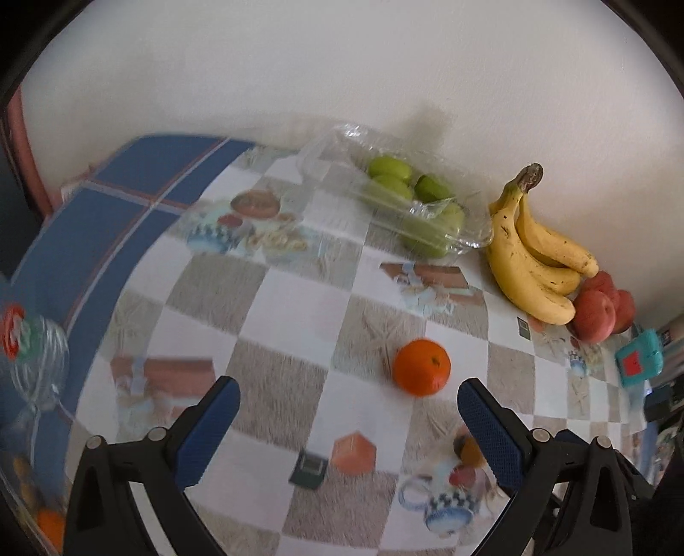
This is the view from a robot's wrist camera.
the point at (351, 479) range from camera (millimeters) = 143
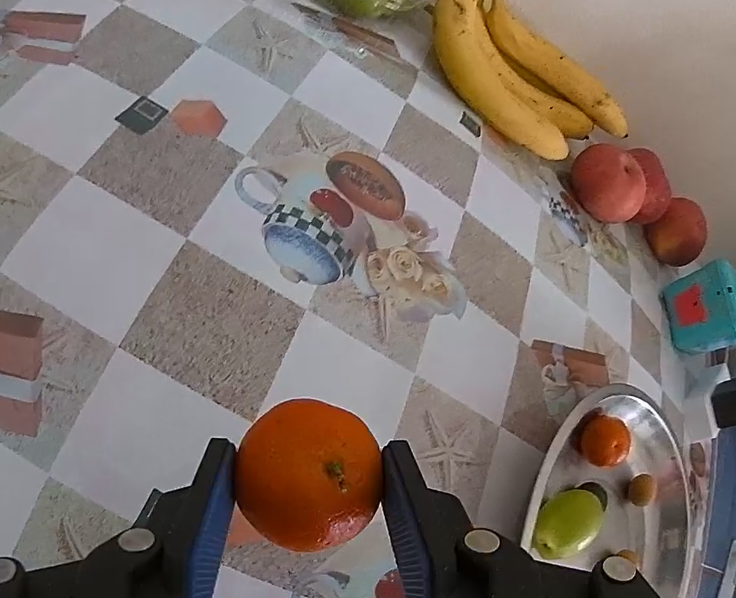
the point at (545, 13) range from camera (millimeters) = 390
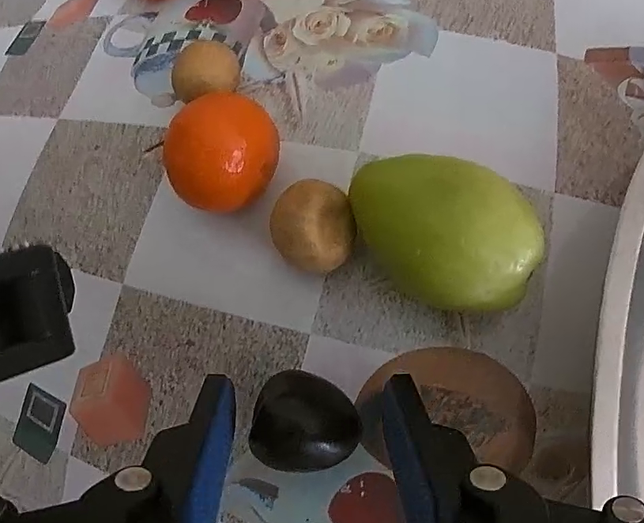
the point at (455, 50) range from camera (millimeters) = 164
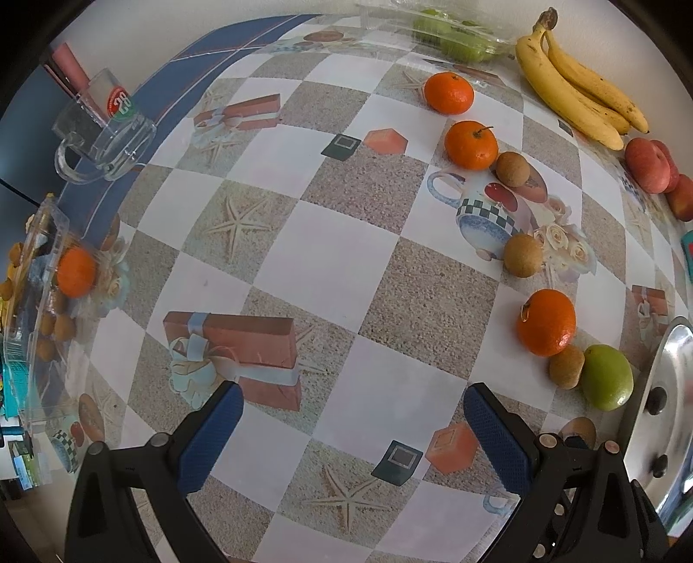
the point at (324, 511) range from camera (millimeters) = 121
